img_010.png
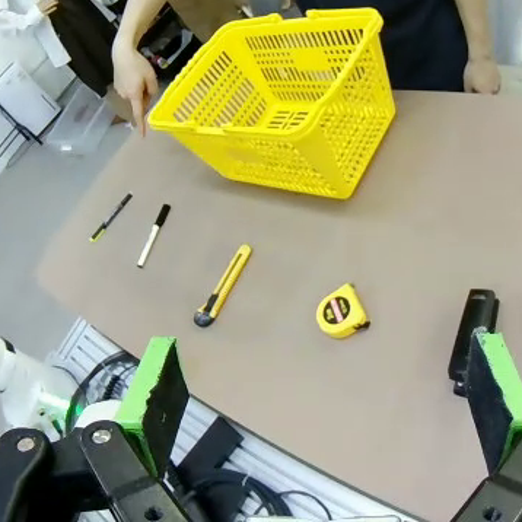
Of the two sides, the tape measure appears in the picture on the right.
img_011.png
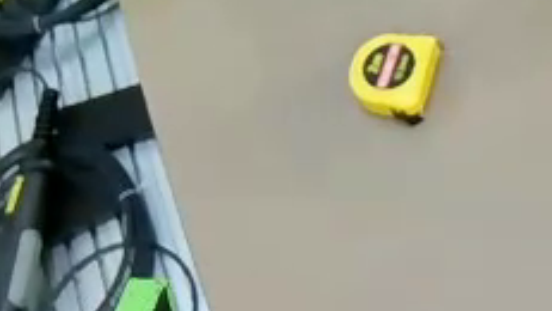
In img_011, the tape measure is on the right.
